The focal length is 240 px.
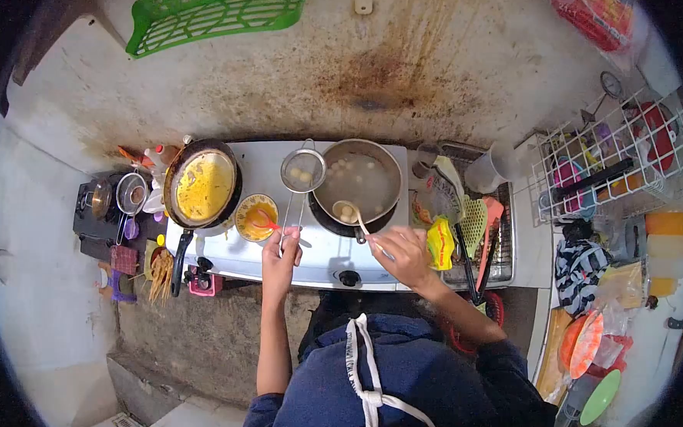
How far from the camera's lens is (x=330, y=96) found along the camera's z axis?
1.692ft

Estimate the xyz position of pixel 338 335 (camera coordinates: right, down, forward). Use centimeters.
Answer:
(-0.6, 21.6, 38.1)

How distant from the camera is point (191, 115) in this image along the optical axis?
568 millimetres

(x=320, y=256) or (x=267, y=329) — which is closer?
(x=267, y=329)

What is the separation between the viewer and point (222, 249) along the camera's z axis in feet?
1.93

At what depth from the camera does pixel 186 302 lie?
1225 mm

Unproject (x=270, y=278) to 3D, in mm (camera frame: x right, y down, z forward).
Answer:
(-104, 95, 326)

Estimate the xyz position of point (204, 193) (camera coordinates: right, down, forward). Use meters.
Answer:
(-0.384, -0.058, 0.584)

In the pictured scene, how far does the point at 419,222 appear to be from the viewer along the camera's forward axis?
2.173 ft

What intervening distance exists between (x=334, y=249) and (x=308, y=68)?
1.384ft

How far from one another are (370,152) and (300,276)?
36.6 cm

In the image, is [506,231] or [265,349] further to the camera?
[506,231]

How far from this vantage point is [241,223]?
54.3cm

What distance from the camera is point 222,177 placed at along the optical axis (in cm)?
59.3

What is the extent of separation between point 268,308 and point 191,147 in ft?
1.84

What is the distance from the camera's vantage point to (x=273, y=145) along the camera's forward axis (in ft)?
2.22

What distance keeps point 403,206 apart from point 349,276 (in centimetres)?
22.5

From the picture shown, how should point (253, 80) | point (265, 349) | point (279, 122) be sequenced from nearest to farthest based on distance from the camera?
point (265, 349)
point (253, 80)
point (279, 122)

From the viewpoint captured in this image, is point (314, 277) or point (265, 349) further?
point (314, 277)

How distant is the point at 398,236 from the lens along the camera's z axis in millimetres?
347

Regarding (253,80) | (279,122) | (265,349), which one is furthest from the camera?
(279,122)

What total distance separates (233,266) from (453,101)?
742 mm

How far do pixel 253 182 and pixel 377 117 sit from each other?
0.38 metres
